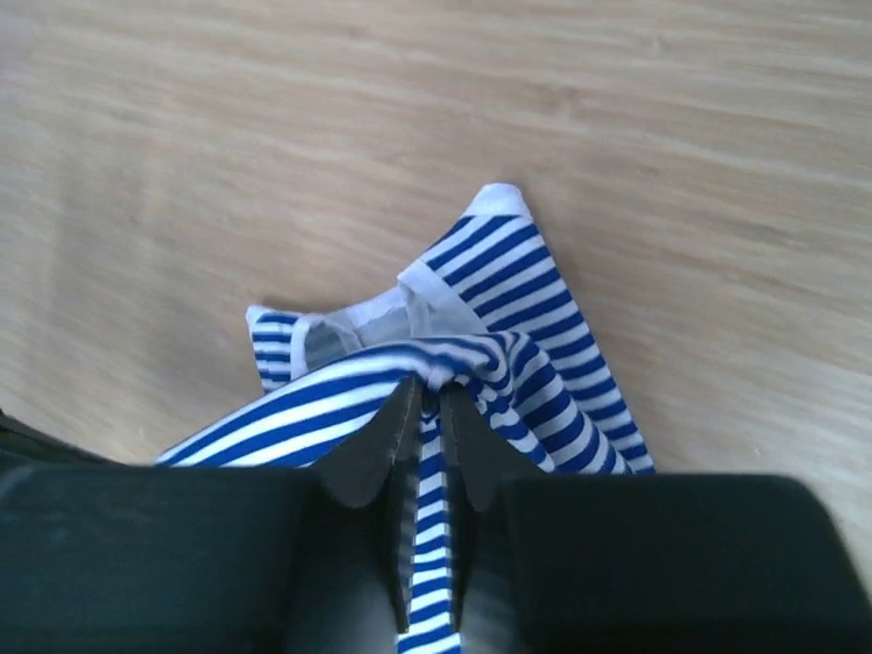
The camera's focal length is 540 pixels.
the cloth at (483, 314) L/R of the jaws:
right
remaining stroke from the gripper tips to the cloth:
57 mm
